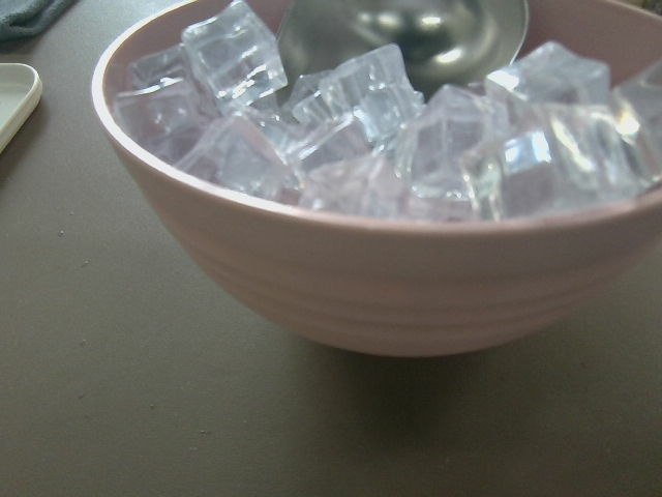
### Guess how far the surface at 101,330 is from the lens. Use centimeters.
The depth of the surface at 101,330 is 23.0 cm.

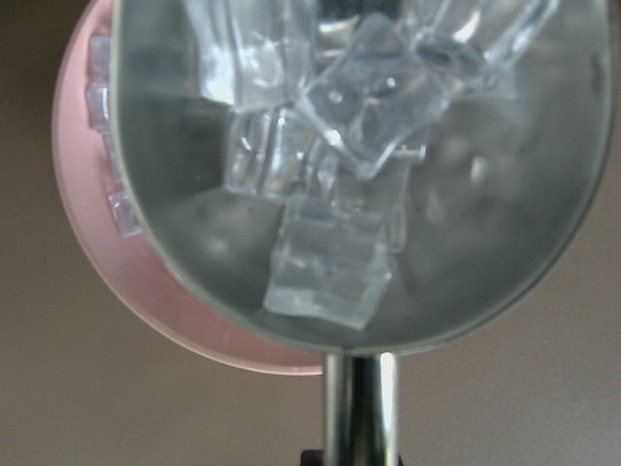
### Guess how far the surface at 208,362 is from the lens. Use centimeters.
The depth of the surface at 208,362 is 26.6 cm.

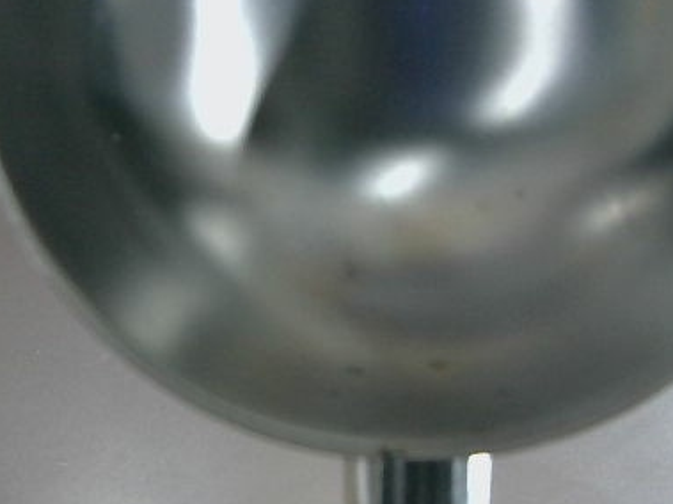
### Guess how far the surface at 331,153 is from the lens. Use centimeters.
The depth of the surface at 331,153 is 14.7 cm.

